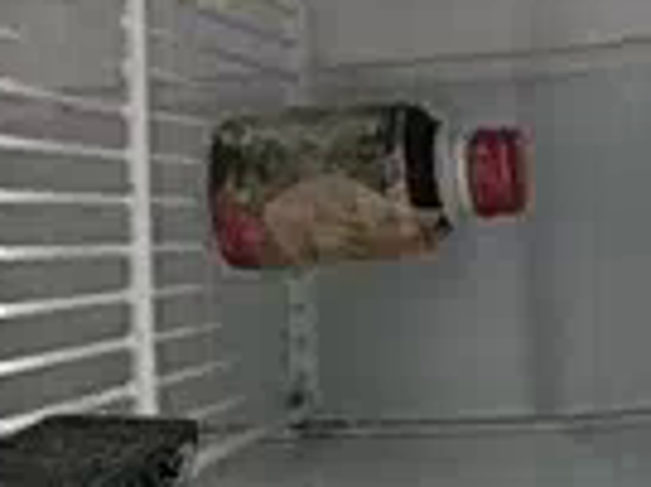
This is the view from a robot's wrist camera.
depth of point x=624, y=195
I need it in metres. 0.529 metres from the camera.
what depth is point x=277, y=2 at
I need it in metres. 0.552 metres from the camera.
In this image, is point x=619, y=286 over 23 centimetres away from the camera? Yes.
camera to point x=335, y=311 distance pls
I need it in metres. Around 0.576 metres.
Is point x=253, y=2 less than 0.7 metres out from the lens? Yes.
